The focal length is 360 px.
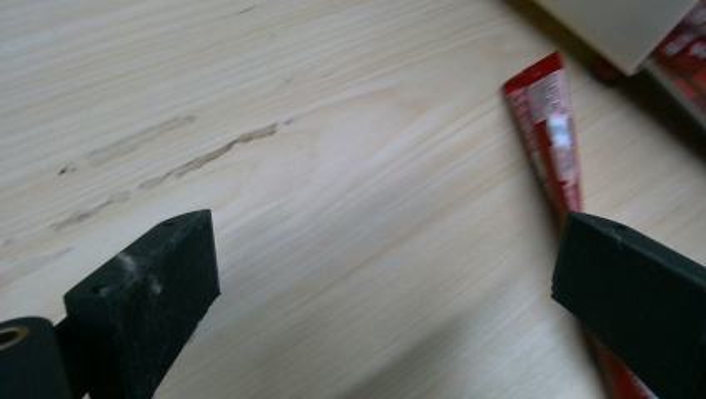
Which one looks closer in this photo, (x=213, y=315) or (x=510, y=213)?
(x=213, y=315)

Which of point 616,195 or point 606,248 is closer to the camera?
point 606,248

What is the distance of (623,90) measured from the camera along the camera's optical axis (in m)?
0.18

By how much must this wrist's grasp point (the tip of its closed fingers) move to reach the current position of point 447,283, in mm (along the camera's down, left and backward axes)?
(24, -25, -20)

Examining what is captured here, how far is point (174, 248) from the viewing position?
0.237 ft

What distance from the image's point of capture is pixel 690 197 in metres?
0.16

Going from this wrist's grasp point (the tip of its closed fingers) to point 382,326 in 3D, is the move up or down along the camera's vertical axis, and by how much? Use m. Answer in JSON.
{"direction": "down", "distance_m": 0.037}

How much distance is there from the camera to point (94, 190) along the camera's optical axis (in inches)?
5.65

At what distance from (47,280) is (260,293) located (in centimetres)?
7.5

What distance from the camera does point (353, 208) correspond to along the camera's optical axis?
14.6 cm

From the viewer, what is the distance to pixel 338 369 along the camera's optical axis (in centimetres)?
11.8

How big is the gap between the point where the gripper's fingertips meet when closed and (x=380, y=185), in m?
0.04

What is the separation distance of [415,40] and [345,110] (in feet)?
0.21

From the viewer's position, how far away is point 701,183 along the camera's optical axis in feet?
0.53

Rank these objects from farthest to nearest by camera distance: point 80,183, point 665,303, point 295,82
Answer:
point 295,82, point 80,183, point 665,303

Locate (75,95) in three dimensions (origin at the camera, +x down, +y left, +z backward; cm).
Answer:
(-4.8, 12.8, -16.5)

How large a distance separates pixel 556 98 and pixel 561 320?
0.09 metres

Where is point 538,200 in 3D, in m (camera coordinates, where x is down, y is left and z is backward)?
(0.000, -0.078, -0.152)

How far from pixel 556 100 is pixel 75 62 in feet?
0.73

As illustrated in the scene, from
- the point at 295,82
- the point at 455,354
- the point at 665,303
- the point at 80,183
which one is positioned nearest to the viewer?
the point at 665,303

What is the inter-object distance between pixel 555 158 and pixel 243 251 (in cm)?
12.5

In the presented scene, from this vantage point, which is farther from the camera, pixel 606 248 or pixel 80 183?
pixel 80 183

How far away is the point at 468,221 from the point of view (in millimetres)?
146

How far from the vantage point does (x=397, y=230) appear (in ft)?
0.47

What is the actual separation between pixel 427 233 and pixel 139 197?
115 mm

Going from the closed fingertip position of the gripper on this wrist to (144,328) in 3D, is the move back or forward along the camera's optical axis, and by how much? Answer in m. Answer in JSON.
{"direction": "back", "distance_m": 0.050}

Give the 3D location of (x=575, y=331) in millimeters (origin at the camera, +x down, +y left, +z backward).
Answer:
(47, -79, -128)
